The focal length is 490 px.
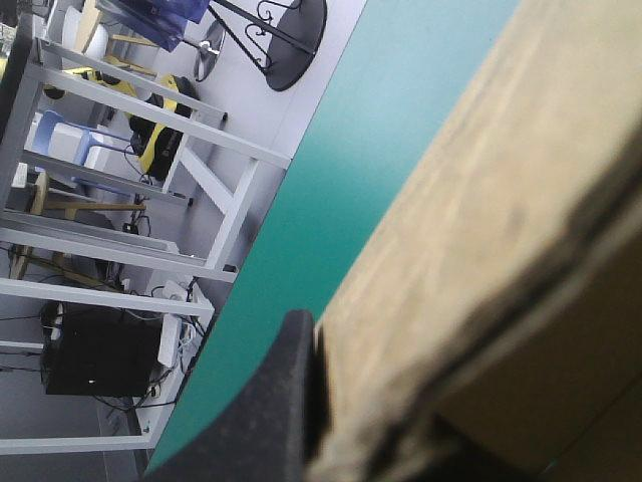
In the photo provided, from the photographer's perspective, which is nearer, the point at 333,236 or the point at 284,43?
the point at 333,236

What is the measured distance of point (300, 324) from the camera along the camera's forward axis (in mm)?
107

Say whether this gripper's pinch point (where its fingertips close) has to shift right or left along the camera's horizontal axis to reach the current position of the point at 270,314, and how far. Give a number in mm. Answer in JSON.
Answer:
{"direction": "left", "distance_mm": 50}

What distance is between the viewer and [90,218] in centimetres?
339.1

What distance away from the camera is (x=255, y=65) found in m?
2.48

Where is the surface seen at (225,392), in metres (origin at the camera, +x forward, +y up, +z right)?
(0.538, -0.190, -0.100)

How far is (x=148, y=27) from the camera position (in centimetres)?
205.3

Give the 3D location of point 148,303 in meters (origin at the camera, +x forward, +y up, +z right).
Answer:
(1.887, -0.331, -0.639)

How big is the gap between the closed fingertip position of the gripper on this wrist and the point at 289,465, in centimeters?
5.9

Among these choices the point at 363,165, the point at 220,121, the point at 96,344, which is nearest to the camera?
the point at 363,165

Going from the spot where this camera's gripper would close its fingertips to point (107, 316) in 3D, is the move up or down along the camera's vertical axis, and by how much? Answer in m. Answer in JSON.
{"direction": "down", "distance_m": 0.367}

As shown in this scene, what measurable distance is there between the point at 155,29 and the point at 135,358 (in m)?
1.35

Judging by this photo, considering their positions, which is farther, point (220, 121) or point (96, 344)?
point (220, 121)

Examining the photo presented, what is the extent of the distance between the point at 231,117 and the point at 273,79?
1.495ft

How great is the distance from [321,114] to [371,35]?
0.09 metres

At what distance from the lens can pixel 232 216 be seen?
1968 mm

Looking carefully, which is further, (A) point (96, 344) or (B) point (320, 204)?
(A) point (96, 344)

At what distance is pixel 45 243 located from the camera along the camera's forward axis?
171.6cm

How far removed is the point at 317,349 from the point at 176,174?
9.467 feet

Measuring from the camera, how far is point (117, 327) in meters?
1.98

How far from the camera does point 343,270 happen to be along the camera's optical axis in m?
0.43

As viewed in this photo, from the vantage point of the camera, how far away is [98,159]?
11.503ft

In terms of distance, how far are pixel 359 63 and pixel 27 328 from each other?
2.46 meters

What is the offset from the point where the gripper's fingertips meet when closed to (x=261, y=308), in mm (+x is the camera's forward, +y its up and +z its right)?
(405, -66, -61)

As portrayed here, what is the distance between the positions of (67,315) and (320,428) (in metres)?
2.07

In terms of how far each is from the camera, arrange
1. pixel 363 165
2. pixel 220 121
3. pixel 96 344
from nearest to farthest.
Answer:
1. pixel 363 165
2. pixel 96 344
3. pixel 220 121

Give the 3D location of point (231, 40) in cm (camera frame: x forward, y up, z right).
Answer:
(283.7, 99.9, -49.3)
